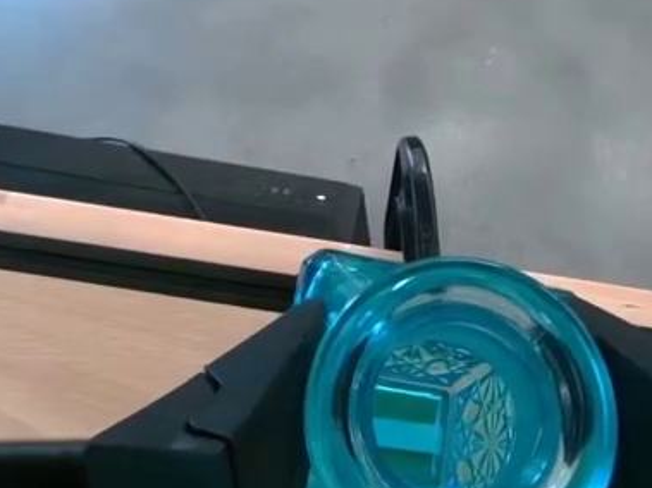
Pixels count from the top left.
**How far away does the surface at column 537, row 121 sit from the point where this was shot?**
approximately 49.0 in

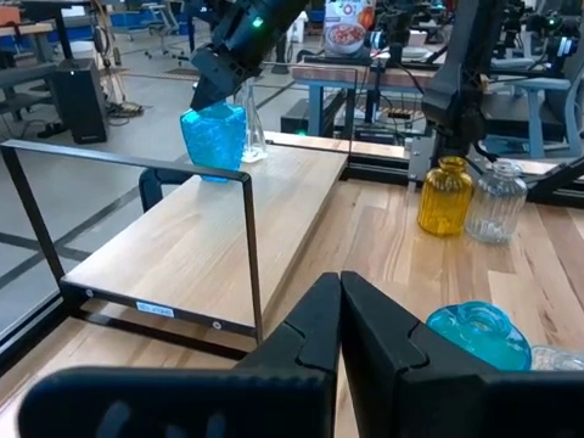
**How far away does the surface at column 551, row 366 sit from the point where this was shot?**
approximately 10.0 in

